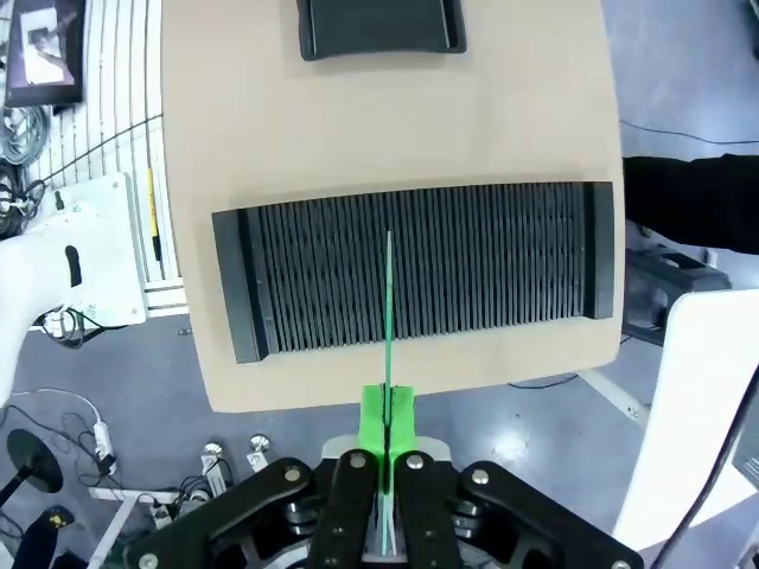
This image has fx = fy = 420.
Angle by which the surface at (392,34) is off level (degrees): 1 deg
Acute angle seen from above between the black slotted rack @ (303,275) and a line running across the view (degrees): 5 deg
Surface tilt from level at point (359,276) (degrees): 3 deg
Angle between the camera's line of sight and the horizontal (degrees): 77 deg
